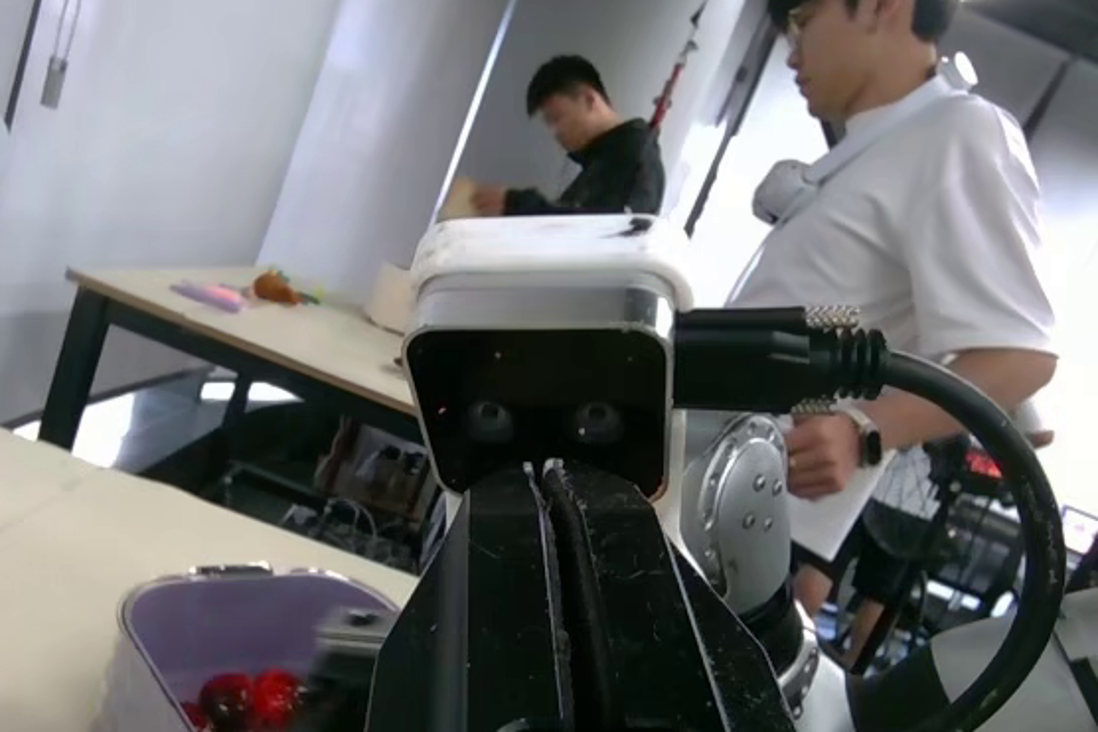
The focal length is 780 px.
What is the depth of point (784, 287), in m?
0.950
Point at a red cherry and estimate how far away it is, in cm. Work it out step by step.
Pixel: (275, 693)
Endpoints: (276, 669), (276, 729)
Size in pixels = 729 − 669 = 60 px
Actual size ≈ 2.7 cm
Distance = focal length × actual size / size in pixels = 780 × 2.7 / 60 = 35.1 cm
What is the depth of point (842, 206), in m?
0.922
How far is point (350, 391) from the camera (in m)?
1.146
